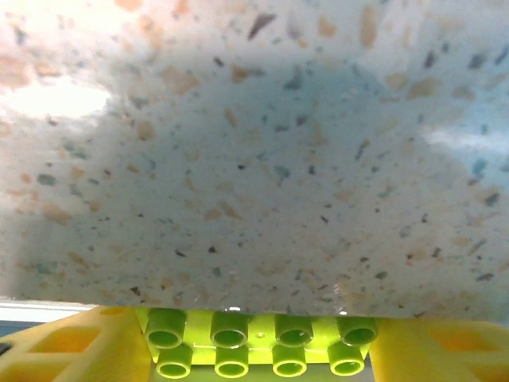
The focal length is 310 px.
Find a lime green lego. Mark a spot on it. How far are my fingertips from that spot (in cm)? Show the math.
Where the fingertips would meet: at (260, 309), depth ≈ 9.3 cm
Lime green lego: at (231, 341), depth ≈ 7.9 cm
Forward = object depth − fingertip depth = 7.9 − 9.3 = -1.4 cm
Right of the fingertips ≈ -0.8 cm
Down from the fingertips ≈ 0.3 cm
Straight-line distance = √(forward² + right² + down²) = √((-1.4)² + (-0.8)² + 0.3²) = 1.6 cm
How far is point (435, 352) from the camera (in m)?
0.059
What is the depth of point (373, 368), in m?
0.082
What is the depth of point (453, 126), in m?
0.041
